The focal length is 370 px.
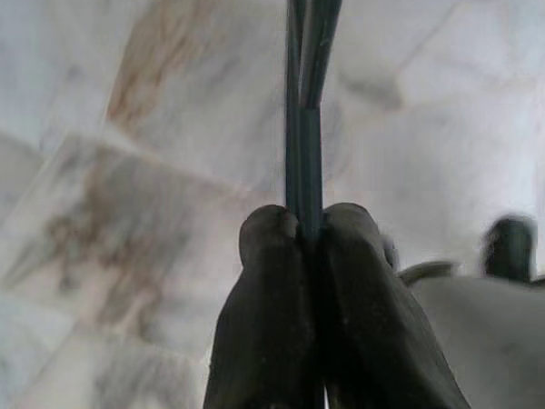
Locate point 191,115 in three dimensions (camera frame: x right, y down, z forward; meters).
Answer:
(-0.142, -0.154, 0.638)

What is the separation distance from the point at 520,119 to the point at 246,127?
0.461 metres

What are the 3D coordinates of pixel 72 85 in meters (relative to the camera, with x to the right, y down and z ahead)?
(-0.360, -0.213, 0.653)

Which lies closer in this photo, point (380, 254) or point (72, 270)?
point (380, 254)

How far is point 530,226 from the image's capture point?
1.983ft

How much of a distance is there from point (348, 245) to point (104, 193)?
26.18 inches

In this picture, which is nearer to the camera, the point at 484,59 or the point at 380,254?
the point at 380,254

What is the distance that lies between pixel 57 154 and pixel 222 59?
13.58 inches

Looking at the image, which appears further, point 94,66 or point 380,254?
point 94,66

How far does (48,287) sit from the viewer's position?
0.670m

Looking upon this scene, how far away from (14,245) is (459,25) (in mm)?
876

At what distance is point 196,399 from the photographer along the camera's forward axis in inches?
25.77

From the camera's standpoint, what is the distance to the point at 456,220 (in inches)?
23.97

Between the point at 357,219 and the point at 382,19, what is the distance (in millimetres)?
623

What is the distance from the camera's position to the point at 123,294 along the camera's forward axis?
2.164ft

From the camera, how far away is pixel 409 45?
0.601m

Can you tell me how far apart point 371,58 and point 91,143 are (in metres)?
0.514

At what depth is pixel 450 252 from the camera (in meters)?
0.611

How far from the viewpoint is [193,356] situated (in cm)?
65.5

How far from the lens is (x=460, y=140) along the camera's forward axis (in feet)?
1.983

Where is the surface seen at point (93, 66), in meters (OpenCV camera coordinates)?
(-0.320, -0.245, 0.648)
